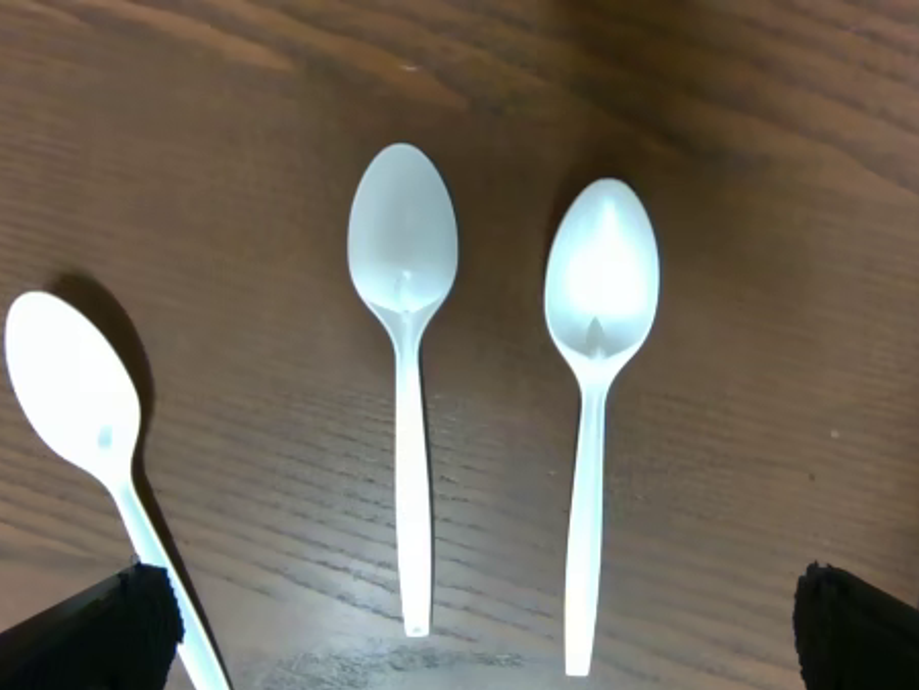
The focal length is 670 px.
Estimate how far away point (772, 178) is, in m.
0.229
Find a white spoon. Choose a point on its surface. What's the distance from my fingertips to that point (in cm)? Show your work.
Where the fingertips would meet: at (469, 603), depth: about 9.5 cm
White spoon: at (401, 215), depth: about 22.3 cm
Forward = object depth - fingertip depth = 22.3 - 9.5 = 12.8 cm
Right of the fingertips: about -2.4 cm
Down from the fingertips: about -8.5 cm
Distance = sqrt(forward^2 + right^2 + down^2) = sqrt(12.8^2 + (-2.4)^2 + (-8.5)^2) = 15.6 cm
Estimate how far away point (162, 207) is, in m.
0.231
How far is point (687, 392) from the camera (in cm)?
23.1
